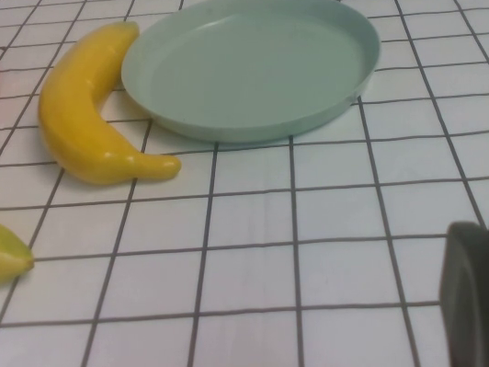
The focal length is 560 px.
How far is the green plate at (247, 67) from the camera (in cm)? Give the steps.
Actual size: about 18.3 cm
Edge pixels: (122, 67), (374, 67)
Size in pixels = 374 - 122 = 252 px
Depth = focal length * actual size / size in pixels = 560 * 18.3 / 252 = 40.7 cm
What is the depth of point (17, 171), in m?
0.367
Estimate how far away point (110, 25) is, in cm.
45.1
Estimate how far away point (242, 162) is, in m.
0.352
